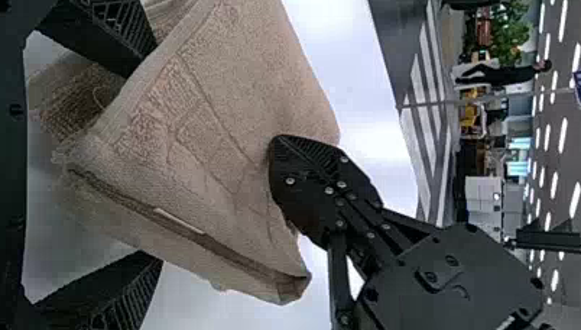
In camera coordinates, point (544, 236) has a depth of 424.6 centimeters.
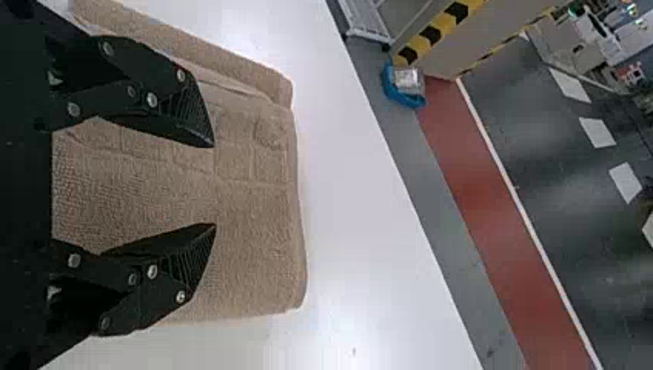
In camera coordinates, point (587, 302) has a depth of 258.8 centimeters.
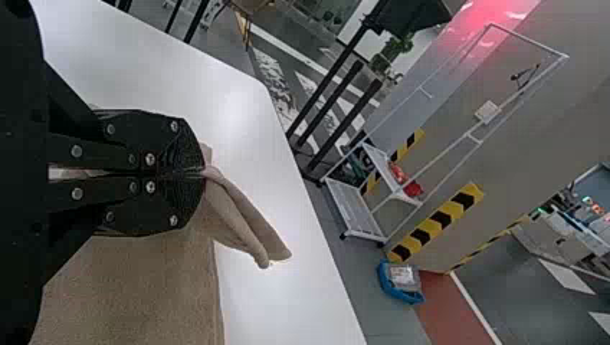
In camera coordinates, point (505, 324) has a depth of 266.7 centimeters.
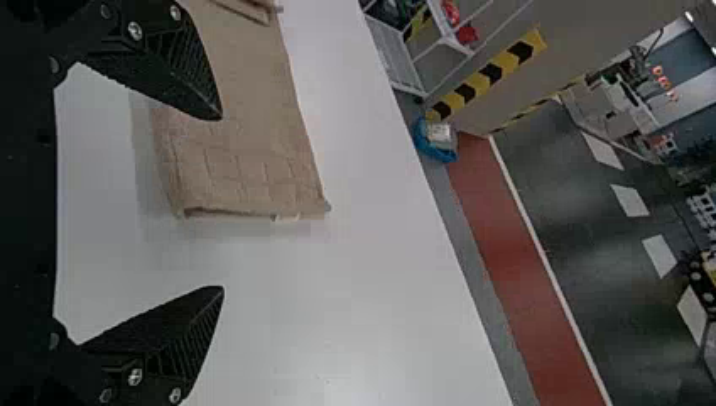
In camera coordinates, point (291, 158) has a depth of 38.3 centimeters.
